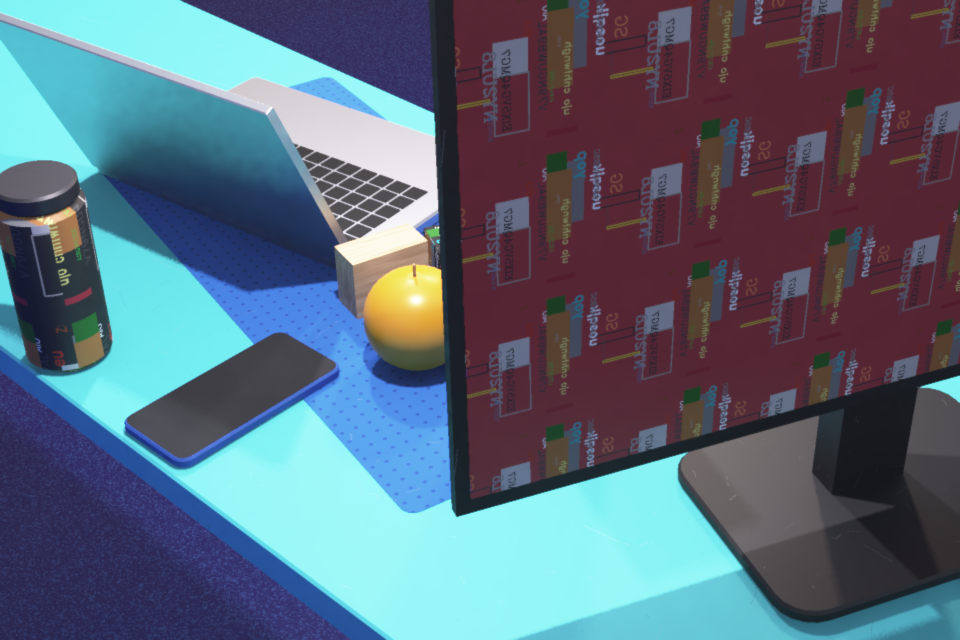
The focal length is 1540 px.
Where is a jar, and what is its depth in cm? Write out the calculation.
Position in the image: (53, 266)
Endpoints: (30, 161), (72, 370)
Size in the image = √((72 - 30)² + (370 - 161)²) = 213 px
True size ≈ 15.9 cm
Distance from the camera = focal length × true size / size in the image = 1540 × 15.9 / 213 = 115.0 cm
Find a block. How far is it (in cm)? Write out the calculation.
Position in the image: (375, 262)
Endpoints: (338, 289), (414, 229)
Size in the image = √((414 - 338)² + (289 - 229)²) = 97 px
True size ≈ 7.7 cm
Distance from the camera = focal length × true size / size in the image = 1540 × 7.7 / 97 = 122.2 cm
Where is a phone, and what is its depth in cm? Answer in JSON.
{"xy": [230, 399], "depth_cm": 111.8}
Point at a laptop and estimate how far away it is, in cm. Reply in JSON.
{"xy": [234, 145], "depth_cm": 118.1}
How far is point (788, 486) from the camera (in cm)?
102.4
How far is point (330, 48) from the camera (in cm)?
359.2
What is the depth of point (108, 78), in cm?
121.6
